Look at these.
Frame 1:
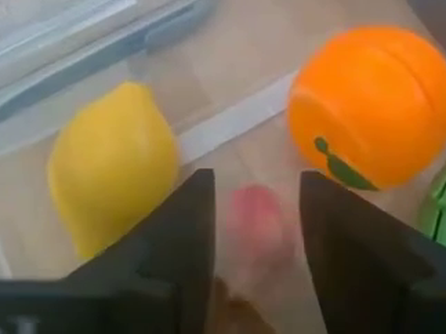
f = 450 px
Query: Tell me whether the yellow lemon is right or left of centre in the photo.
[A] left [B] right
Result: A
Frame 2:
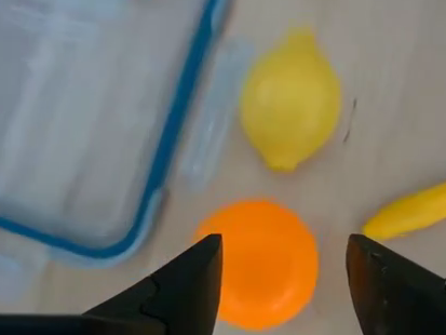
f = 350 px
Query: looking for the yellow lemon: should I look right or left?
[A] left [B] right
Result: B
